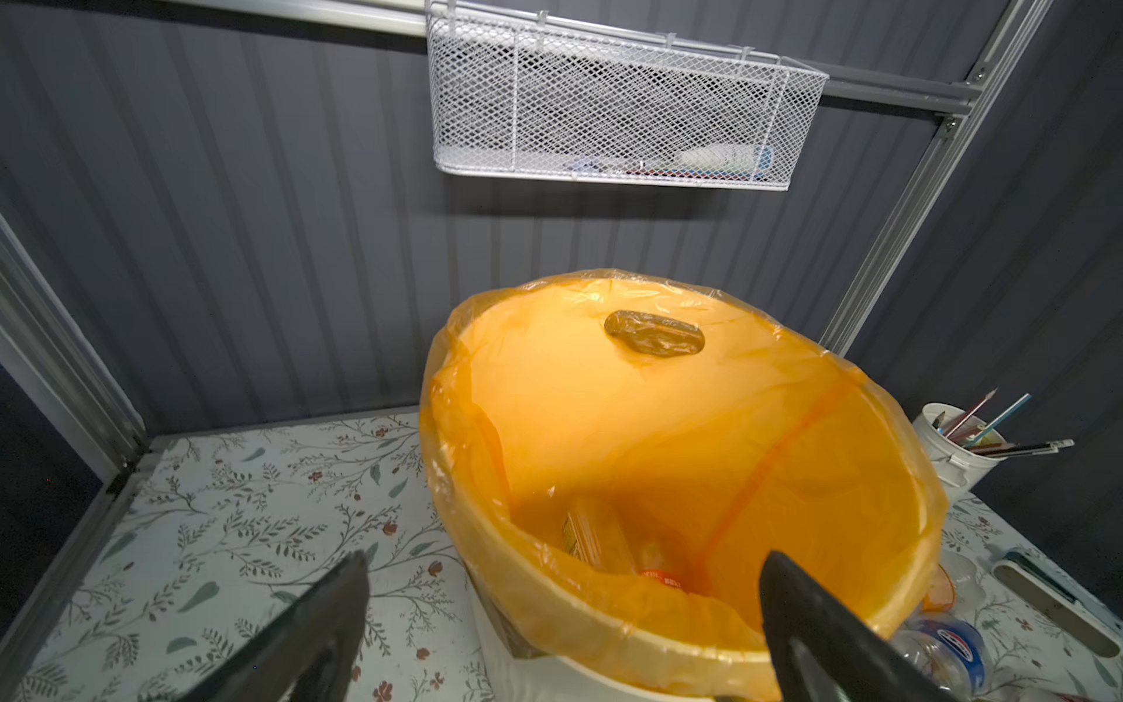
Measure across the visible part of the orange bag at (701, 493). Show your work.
Physical size ≈ 22.6 cm
Endpoints: (422, 437), (939, 541)
Apparent size = √((939 − 422)² + (541 − 437)²) = 527 px
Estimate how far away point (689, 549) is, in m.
0.407
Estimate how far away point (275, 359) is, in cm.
53.1
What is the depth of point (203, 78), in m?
0.362
